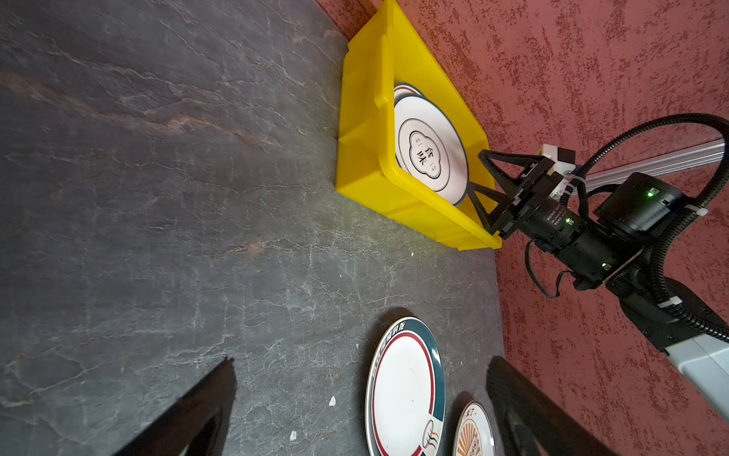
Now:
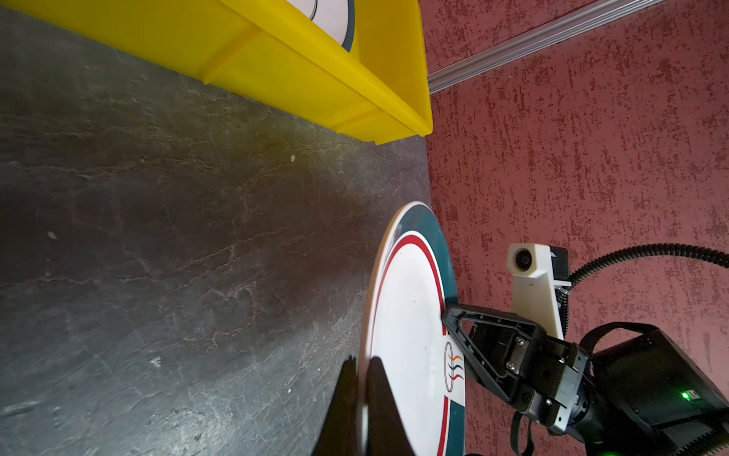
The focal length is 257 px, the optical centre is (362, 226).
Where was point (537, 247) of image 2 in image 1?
moved
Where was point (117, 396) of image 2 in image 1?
[346, 354]
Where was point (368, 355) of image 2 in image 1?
moved
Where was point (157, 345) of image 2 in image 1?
[358, 337]
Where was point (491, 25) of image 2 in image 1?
hidden
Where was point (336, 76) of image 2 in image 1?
[451, 219]
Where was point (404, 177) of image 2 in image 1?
[476, 276]
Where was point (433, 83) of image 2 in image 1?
hidden
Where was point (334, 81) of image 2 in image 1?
[447, 220]
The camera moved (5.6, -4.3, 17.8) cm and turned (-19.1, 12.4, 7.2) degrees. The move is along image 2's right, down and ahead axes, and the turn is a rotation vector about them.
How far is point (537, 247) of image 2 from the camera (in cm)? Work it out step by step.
Match in image 1: it moved, so can't triangulate
Depth by eye ≈ 24.2 cm
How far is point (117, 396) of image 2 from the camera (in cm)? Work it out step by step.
Match in image 1: (346, 354)
Lens distortion: small, but non-square pixels can throw off triangulation
Depth by eye ≈ 13.4 cm
